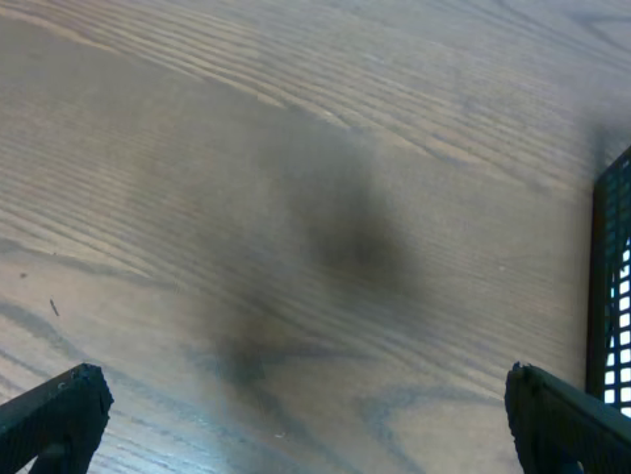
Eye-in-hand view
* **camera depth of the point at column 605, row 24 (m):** 0.48
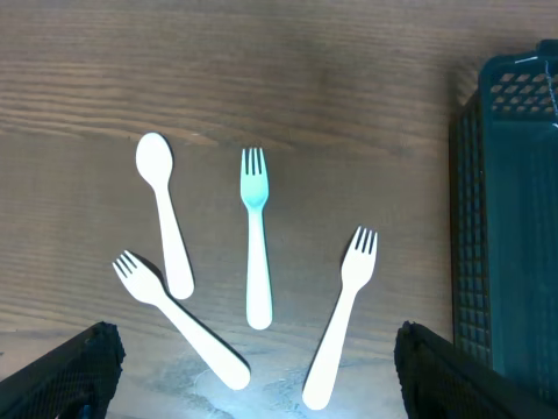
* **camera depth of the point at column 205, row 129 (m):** 0.36
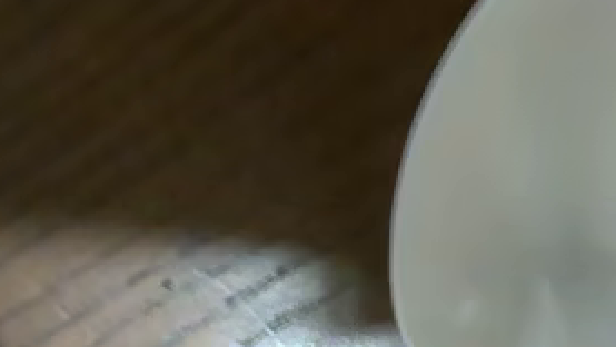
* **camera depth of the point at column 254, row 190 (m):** 0.09
